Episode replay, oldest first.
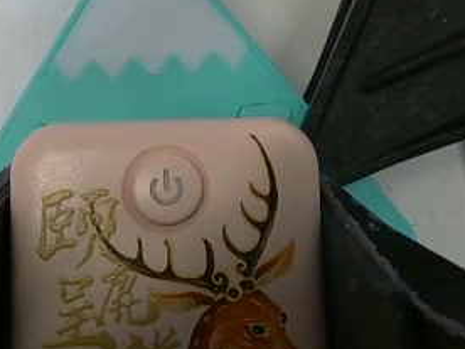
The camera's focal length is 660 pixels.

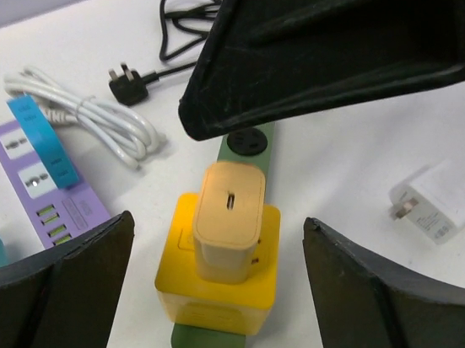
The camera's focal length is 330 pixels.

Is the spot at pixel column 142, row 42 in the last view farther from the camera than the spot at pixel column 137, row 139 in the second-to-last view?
yep
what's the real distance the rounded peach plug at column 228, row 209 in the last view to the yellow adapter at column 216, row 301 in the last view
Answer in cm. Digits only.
4.8
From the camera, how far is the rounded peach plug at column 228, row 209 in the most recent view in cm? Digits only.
13.7
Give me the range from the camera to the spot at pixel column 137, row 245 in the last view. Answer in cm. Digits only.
26.3
